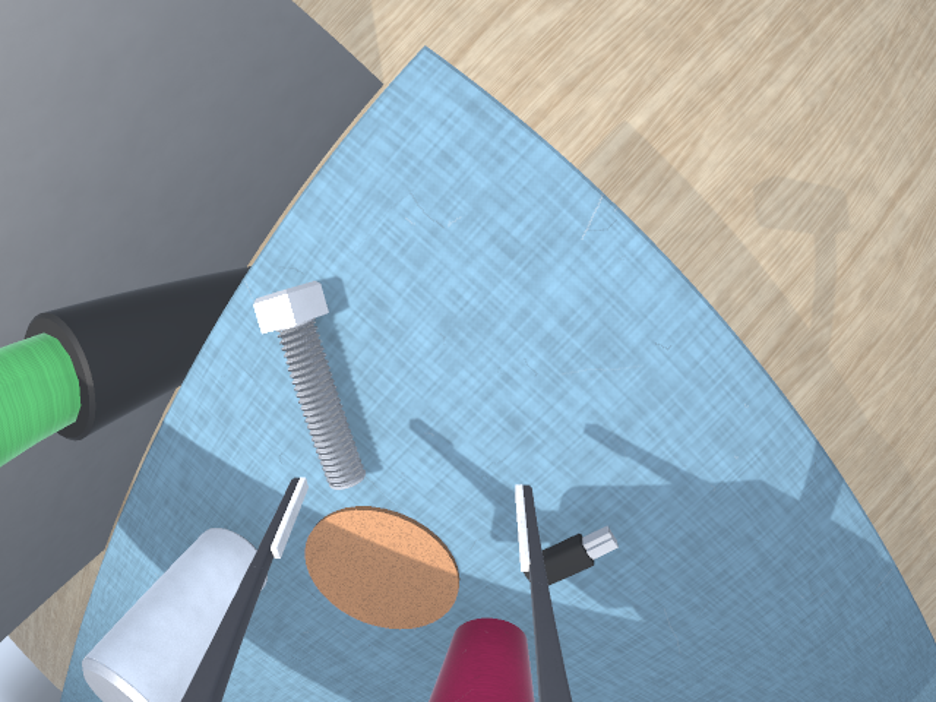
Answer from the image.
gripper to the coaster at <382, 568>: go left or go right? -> left
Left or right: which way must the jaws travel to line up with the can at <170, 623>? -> left
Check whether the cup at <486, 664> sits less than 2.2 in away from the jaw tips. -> no
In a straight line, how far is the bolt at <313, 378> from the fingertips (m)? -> ~0.077 m
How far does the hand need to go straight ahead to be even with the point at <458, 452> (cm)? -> ~6.5 cm
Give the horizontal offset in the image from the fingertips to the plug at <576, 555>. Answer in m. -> right: 0.074 m
